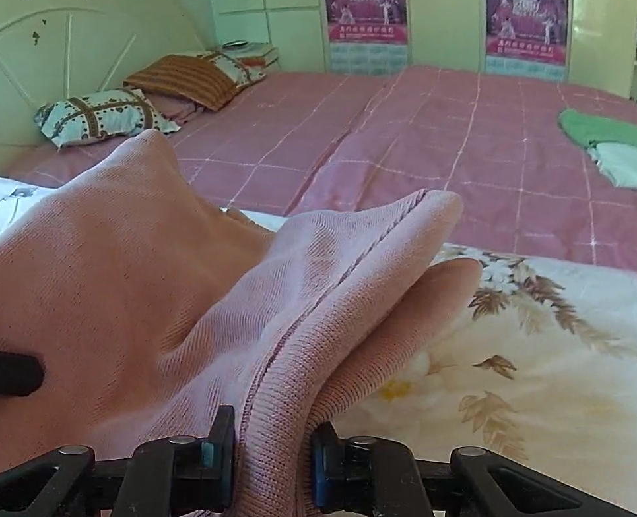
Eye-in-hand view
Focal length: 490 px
Q1. Camera-to-spot at pixel (443, 394) range in cm? Format: JSON
A1. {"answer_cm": 24.9}

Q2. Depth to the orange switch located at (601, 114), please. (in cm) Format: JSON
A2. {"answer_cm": null}

Q3. What's the camera's distance to the spot at pixel (329, 344) in cm? Format: JSON
A3. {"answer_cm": 12.3}

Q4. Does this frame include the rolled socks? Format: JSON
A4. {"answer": false}

Q5. Can you see a round headboard? Format: JSON
A5. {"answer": true}

